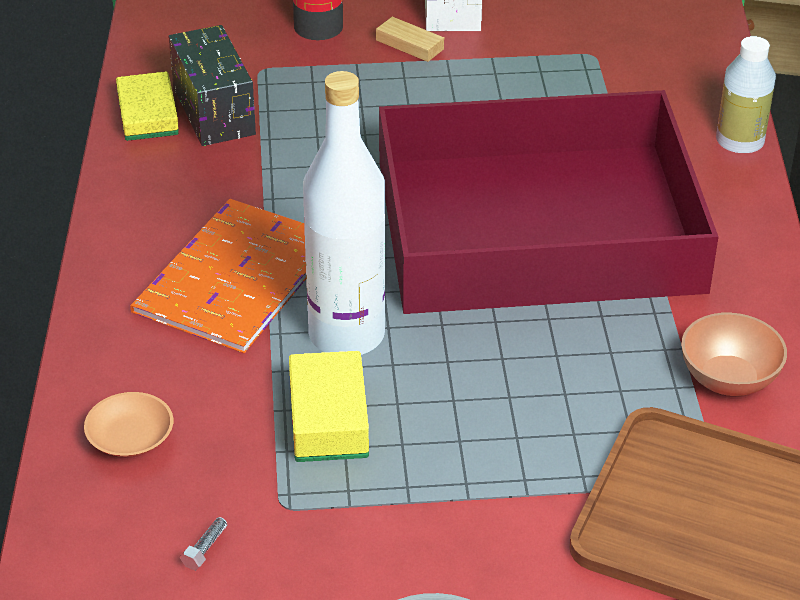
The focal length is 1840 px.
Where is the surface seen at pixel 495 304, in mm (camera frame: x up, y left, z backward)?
(-5, -96, -1854)

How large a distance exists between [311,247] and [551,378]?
0.27m

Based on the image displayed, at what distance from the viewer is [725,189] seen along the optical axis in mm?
2007

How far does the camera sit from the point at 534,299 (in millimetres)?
1855

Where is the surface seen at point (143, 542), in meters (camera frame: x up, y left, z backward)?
(-0.214, 0.227, -1.626)

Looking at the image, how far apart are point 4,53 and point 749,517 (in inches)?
84.00

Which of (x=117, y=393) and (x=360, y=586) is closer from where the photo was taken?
(x=360, y=586)

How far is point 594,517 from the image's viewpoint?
164.4 centimetres

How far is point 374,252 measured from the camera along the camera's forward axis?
173.0cm

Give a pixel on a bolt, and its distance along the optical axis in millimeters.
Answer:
[203,545], 1606 millimeters

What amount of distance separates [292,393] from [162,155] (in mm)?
452

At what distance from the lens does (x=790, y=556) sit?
1611 millimetres

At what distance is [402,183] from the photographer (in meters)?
2.00

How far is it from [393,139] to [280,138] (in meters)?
0.14

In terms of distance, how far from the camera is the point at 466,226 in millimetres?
1949

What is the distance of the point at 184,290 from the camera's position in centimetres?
186.0

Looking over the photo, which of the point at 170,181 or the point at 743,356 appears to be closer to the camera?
the point at 743,356

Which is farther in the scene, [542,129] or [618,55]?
[618,55]

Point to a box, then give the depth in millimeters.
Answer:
(212, 85), 2021 millimeters
